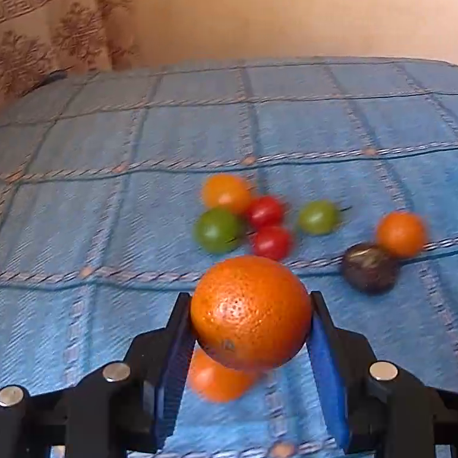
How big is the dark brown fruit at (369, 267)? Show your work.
Physical size ≈ 3.3 cm
Edge pixels: (355, 289), (382, 249)
Size in the image = sqrt((382 - 355)^2 + (289 - 249)^2) = 48 px
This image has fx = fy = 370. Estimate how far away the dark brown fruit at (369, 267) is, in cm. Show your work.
Distance = focal length * physical size / size in the image = 370 * 3.3 / 48 = 25.4 cm
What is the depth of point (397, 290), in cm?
24.3
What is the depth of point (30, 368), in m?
0.195
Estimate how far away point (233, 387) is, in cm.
17.9
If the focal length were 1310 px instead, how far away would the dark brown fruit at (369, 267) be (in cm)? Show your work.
Distance = focal length * physical size / size in the image = 1310 * 3.3 / 48 = 90.1 cm
